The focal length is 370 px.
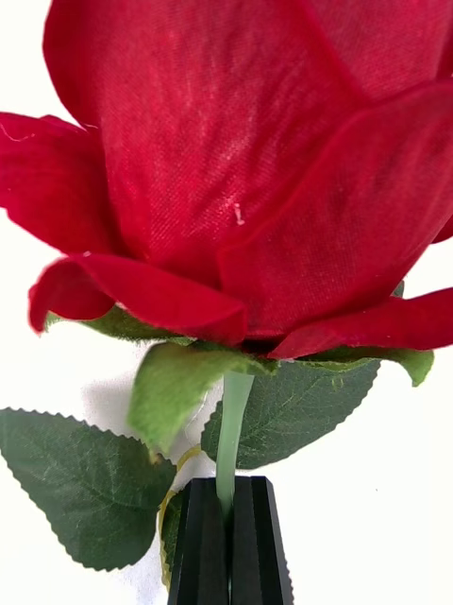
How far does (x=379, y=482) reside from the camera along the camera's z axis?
0.117 meters

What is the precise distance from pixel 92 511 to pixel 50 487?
1.2cm

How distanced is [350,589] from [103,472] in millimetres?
92

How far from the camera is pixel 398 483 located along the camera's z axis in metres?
0.117

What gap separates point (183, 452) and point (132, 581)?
5.3cm

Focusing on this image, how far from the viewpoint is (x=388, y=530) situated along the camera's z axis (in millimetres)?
119

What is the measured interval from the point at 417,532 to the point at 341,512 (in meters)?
0.026

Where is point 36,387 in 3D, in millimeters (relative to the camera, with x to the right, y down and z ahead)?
(-56, 25, 111)

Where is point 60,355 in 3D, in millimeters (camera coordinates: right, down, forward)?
(-48, 15, 110)

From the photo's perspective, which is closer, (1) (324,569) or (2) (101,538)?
(2) (101,538)

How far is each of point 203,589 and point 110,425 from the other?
0.052 metres

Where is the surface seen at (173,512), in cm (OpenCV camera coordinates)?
(-1.4, 5.8, 10.3)

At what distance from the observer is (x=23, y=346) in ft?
0.358

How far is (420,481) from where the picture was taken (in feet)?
0.384

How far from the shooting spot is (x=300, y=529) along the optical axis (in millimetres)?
118

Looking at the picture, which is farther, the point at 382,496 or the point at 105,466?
the point at 382,496

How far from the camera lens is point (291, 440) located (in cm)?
10.4

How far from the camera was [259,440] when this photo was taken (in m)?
0.101

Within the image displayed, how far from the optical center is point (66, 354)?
110 mm
